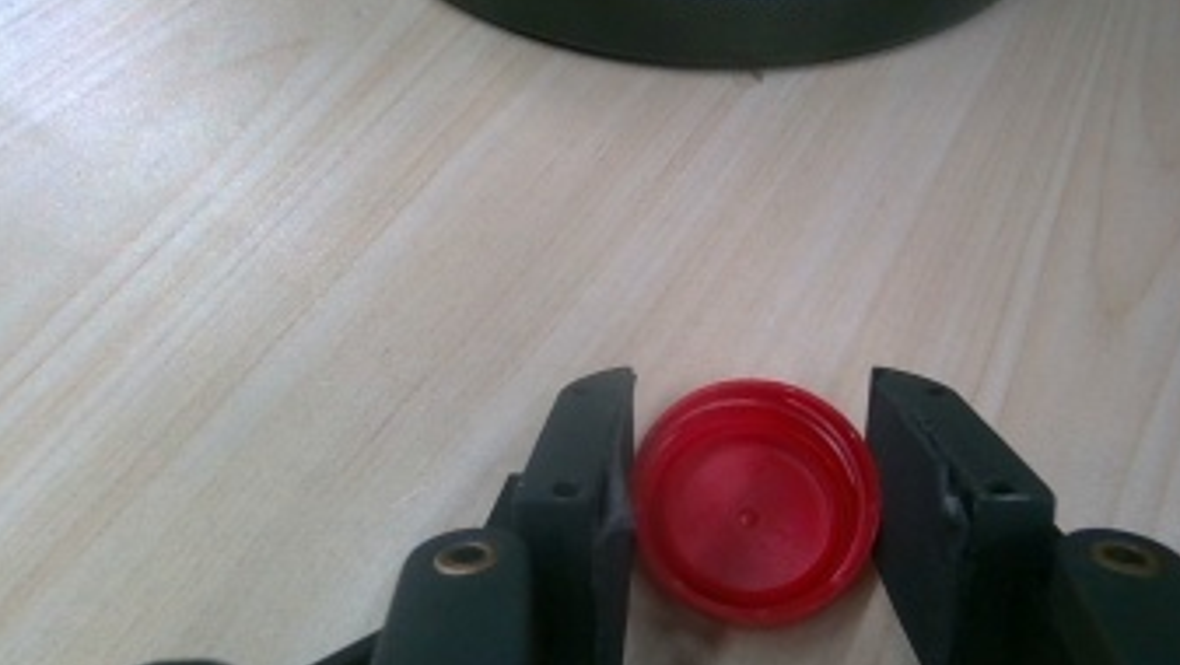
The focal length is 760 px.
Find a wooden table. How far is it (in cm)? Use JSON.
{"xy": [201, 229], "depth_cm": 13.4}
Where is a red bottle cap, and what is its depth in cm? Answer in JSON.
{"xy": [754, 498], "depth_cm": 9.2}
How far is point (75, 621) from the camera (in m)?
0.103
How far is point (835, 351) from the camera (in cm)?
12.4
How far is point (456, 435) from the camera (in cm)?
11.7
